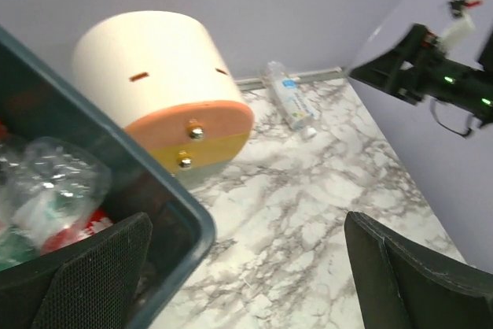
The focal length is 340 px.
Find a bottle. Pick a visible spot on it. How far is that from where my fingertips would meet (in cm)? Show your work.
Where the fingertips would meet: pixel (246, 219), depth: about 14.9 cm
Bottle: pixel (296, 109), depth: about 78.5 cm
Ahead = object depth - fingertip depth = 78.5 - 14.9 = 63.6 cm
Right of the fingertips: about 8.2 cm
Down from the fingertips: about -17.4 cm
Straight-line distance = sqrt(ahead^2 + right^2 + down^2) = sqrt(63.6^2 + 8.2^2 + (-17.4)^2) = 66.4 cm
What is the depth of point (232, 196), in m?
0.67
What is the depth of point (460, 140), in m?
0.84
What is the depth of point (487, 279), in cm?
7.9
